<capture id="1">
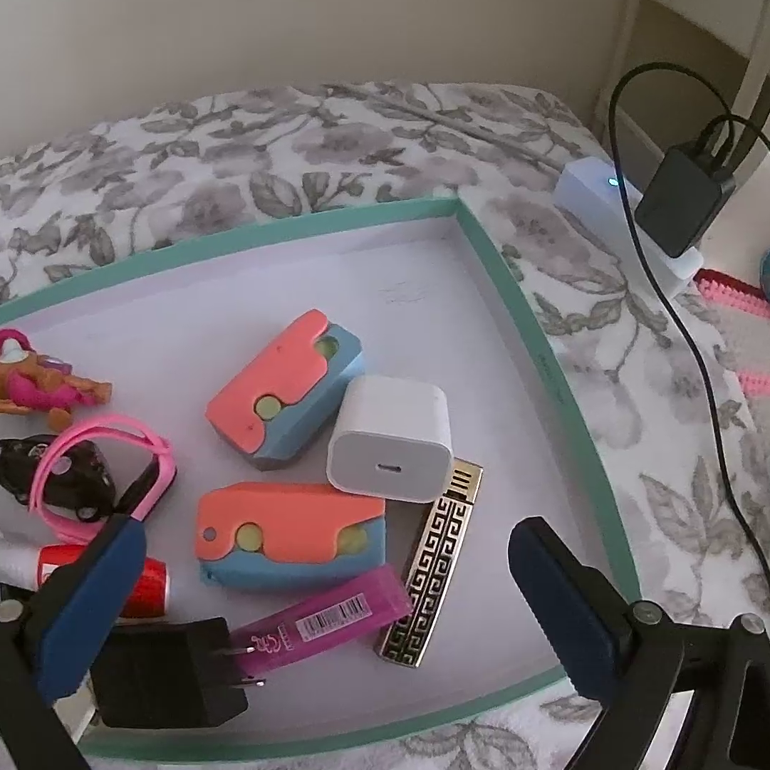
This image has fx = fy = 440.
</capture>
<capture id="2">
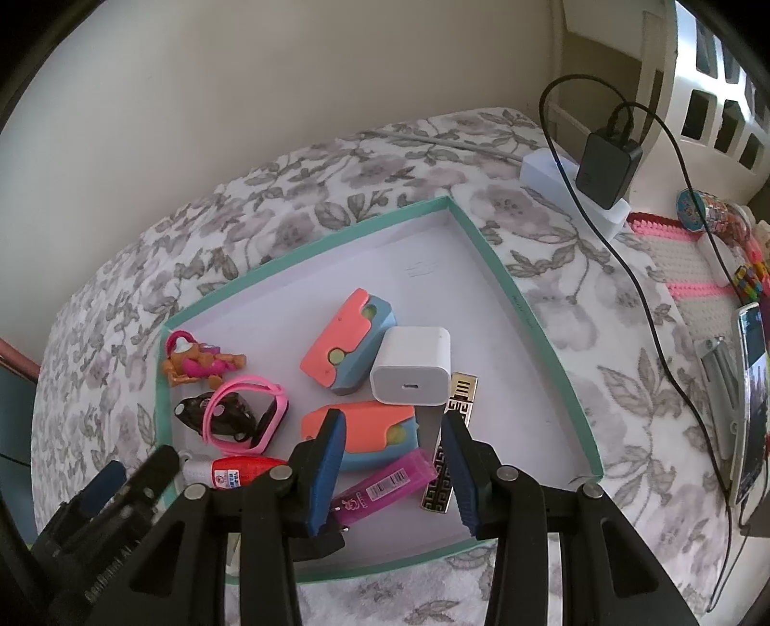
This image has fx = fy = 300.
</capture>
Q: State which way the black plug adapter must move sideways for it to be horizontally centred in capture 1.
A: right
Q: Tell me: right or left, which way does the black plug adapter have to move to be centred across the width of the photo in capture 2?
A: left
